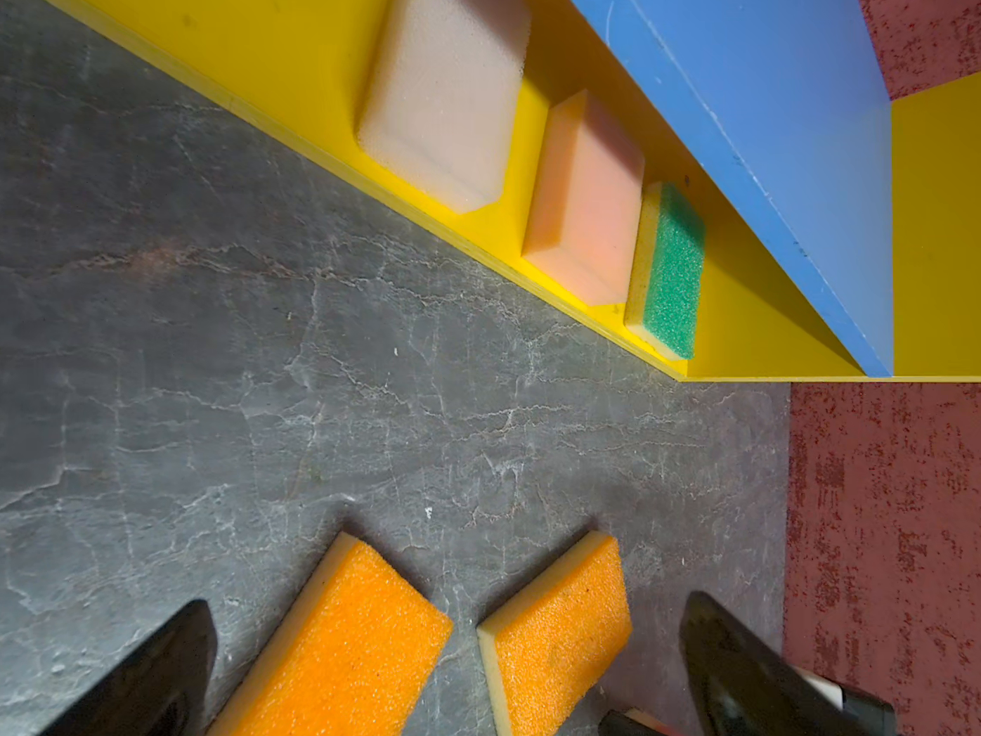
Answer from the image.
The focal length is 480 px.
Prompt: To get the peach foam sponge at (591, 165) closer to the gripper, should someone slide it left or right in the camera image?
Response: left

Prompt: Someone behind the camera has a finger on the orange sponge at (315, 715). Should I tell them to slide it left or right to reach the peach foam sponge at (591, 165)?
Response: right

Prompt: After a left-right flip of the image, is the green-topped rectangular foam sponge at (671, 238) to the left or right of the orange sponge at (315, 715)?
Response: left

